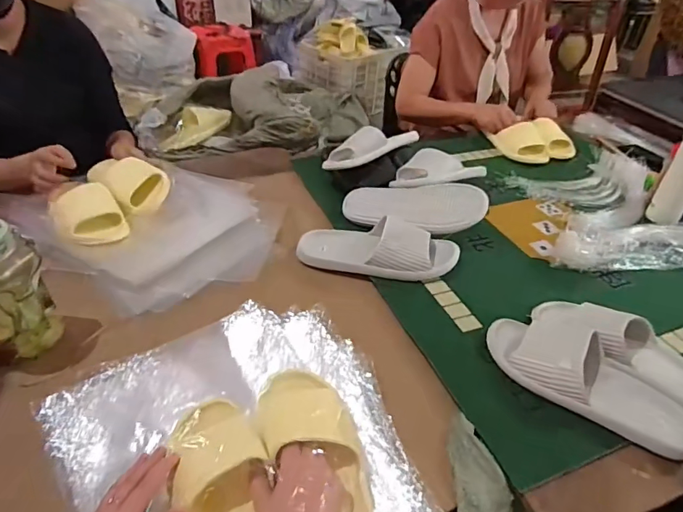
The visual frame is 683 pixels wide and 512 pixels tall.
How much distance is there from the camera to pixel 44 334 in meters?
0.669

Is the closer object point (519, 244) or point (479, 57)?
point (519, 244)

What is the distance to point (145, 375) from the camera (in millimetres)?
595

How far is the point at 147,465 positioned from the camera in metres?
0.509

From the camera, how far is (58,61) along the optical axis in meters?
1.075

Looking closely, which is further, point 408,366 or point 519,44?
point 519,44

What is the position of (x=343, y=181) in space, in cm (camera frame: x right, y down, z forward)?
(0.4, -17.2, 108.1)

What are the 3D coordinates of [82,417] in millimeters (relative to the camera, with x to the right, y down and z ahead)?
(-304, 190, 552)

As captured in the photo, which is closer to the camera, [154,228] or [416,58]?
[154,228]

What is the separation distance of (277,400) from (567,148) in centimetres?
106.8

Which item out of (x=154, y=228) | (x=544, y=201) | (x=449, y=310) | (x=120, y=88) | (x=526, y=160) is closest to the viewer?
(x=449, y=310)

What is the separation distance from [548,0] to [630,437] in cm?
209.8

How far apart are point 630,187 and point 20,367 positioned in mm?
1302

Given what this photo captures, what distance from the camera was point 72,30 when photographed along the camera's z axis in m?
1.063

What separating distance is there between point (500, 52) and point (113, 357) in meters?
1.321

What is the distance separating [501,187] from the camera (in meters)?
1.122

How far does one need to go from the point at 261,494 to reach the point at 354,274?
1.387 feet

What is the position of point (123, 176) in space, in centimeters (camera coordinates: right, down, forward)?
(-42.8, -15.7, 92.4)

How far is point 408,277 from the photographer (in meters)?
0.821

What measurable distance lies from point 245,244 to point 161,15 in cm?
195.5

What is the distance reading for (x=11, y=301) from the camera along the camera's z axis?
621 millimetres

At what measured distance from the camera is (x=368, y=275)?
82.8 cm

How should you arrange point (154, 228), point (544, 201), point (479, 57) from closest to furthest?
point (154, 228), point (544, 201), point (479, 57)
